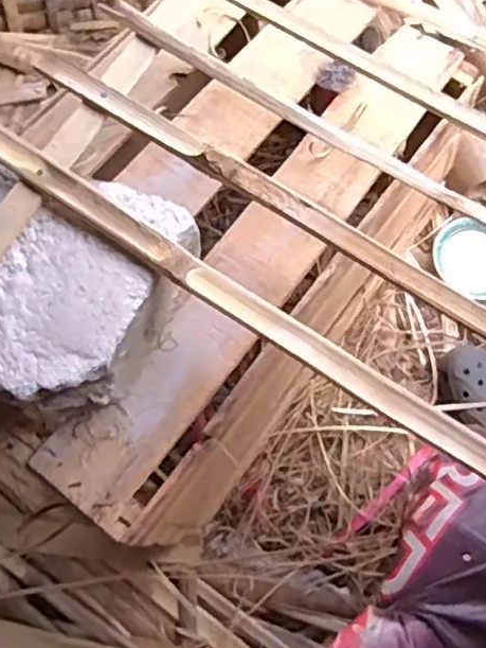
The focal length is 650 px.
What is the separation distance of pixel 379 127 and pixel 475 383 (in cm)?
39.2

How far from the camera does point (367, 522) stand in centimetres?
84.5

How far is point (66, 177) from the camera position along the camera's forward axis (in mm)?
554

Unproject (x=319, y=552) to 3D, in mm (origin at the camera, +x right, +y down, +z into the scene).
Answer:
(101, 276, 848)

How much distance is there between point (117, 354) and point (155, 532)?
215 mm

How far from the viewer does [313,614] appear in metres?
0.81

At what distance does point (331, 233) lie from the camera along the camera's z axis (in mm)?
541

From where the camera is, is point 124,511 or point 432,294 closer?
point 432,294

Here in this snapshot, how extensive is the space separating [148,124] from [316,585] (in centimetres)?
57.5

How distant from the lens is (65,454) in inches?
23.65

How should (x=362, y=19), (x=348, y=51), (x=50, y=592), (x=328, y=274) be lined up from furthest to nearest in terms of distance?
(x=50, y=592) > (x=362, y=19) > (x=328, y=274) > (x=348, y=51)

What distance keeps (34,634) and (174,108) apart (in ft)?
1.99

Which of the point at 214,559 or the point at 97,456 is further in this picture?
the point at 214,559

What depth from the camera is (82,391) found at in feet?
1.81

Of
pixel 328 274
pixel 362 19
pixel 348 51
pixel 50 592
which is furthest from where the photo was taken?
pixel 50 592

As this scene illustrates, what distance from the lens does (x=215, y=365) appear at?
608 mm

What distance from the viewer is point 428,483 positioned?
673mm

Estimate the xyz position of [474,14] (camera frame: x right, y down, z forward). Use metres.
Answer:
(0.368, -0.493, 0.929)

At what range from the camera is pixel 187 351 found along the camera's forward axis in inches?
24.20

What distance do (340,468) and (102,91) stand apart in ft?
1.82

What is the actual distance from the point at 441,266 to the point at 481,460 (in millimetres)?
518

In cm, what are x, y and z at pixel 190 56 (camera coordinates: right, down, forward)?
(-4.7, -24.3, 57.2)
